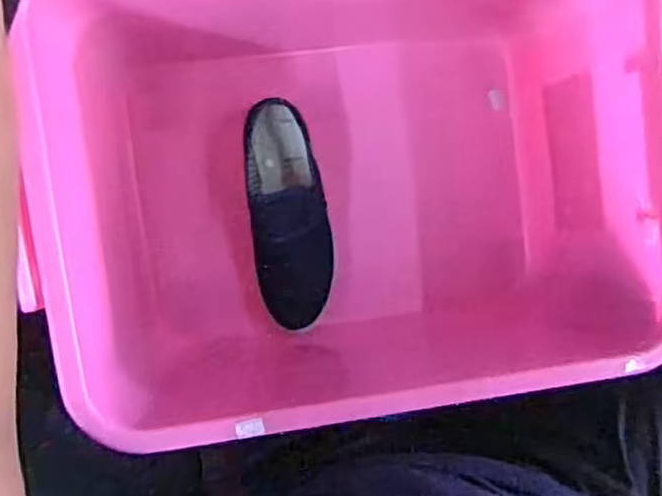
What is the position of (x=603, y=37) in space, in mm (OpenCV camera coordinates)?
(257, -198, 689)

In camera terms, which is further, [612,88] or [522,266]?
[522,266]

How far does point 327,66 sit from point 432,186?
0.636 ft

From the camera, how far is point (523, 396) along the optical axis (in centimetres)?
60.5

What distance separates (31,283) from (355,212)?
0.42 metres

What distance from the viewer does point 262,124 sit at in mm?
832

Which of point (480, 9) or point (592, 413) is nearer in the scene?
point (592, 413)

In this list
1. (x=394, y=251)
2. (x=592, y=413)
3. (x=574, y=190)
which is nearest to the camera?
(x=592, y=413)

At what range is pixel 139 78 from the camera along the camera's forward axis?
83.6cm

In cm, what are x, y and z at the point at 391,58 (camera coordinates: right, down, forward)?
(7.3, -22.7, 88.2)

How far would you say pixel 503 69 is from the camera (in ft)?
2.97

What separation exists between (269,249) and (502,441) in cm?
34.8

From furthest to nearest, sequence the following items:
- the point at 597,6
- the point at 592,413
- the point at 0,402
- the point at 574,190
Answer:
1. the point at 574,190
2. the point at 597,6
3. the point at 592,413
4. the point at 0,402

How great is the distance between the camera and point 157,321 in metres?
0.85

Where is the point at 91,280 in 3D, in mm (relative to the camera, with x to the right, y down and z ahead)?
(-208, 29, 638)

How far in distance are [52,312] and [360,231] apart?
41.4 cm

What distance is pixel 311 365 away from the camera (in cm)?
86.4

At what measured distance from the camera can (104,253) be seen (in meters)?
0.69

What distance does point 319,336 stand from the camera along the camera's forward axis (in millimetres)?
870

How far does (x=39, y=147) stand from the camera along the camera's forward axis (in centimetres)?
55.6

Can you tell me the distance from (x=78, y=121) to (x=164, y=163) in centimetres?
20.0

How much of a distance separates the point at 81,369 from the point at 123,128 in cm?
34.9

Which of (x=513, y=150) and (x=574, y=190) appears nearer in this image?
(x=574, y=190)
